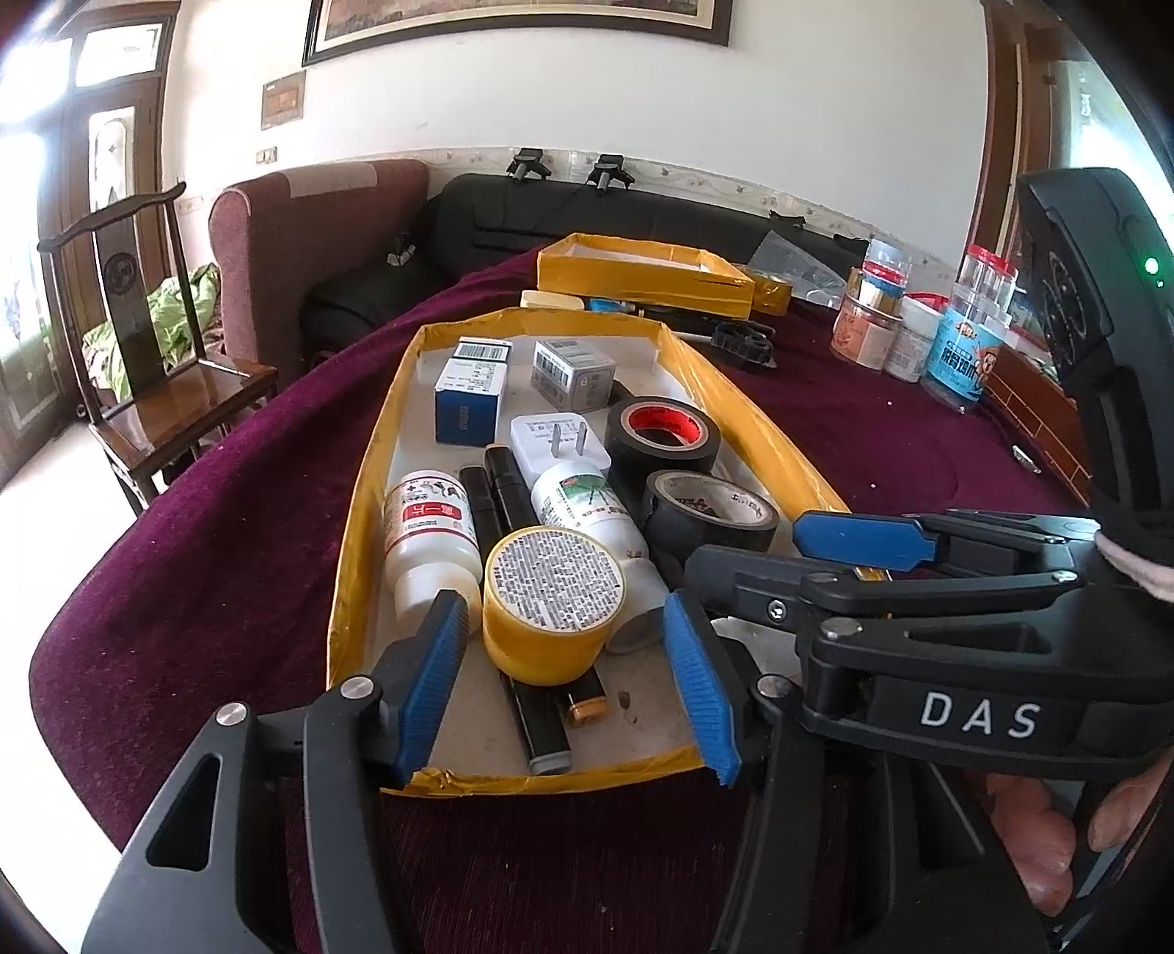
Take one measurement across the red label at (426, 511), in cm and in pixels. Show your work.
Physical span ≈ 2.1 cm
Opposite edges: (403, 512), (461, 511)
Span in pixels = √((461 − 403)² + (512 − 511)²) = 58 px
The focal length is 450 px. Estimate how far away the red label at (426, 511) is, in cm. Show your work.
Depth = focal length × physical span ÷ span in pixels = 450 × 2.1 ÷ 58 = 16.3 cm
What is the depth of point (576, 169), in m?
1.452
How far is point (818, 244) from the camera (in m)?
1.326
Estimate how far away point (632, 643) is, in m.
0.155
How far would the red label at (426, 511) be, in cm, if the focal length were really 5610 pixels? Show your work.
Depth = focal length × physical span ÷ span in pixels = 5610 × 2.1 ÷ 58 = 203.1 cm
